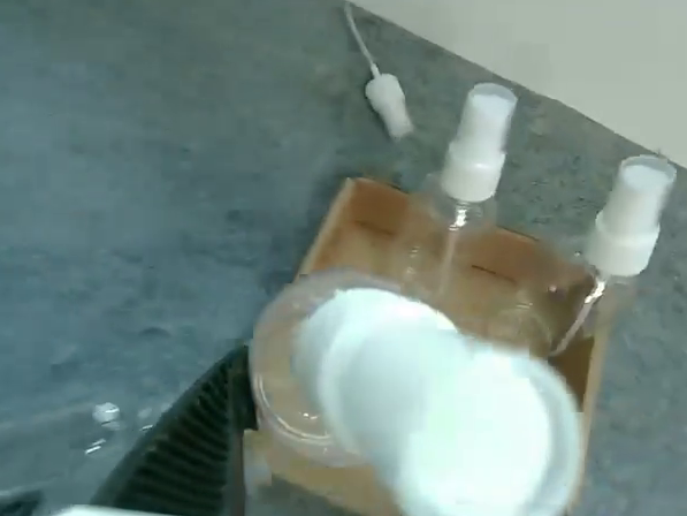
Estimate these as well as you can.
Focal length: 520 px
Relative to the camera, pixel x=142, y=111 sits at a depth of 35.2 centimetres.
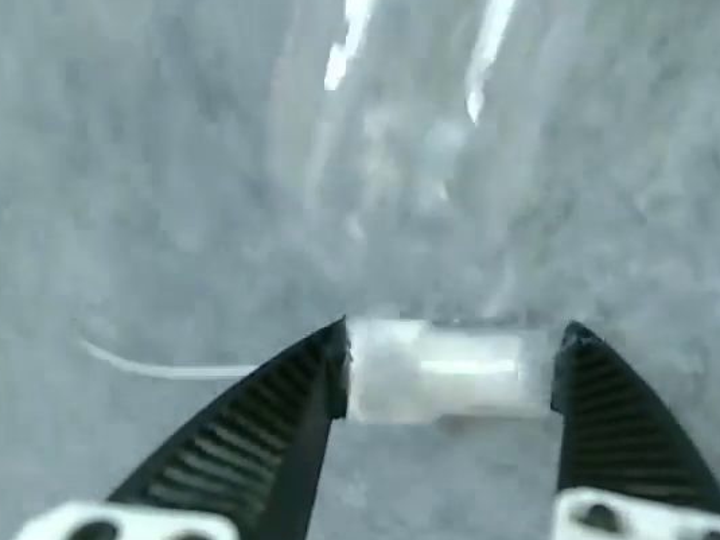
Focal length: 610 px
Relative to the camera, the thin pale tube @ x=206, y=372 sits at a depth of 19.0 centimetres.
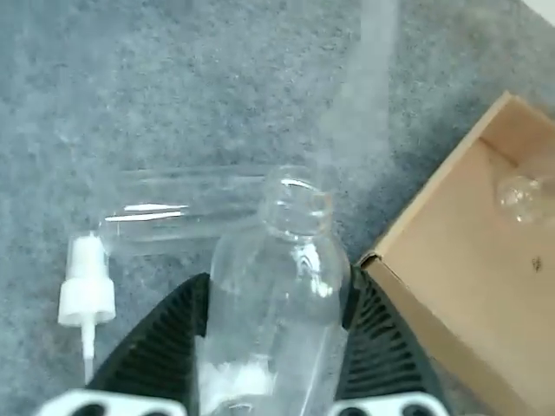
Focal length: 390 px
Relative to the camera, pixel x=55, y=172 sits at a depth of 21.5 centimetres.
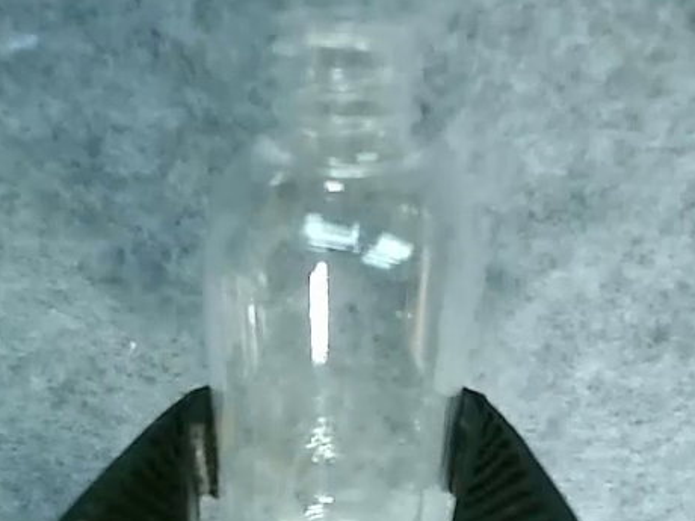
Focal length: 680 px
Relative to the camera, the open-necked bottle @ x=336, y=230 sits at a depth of 11.2 centimetres.
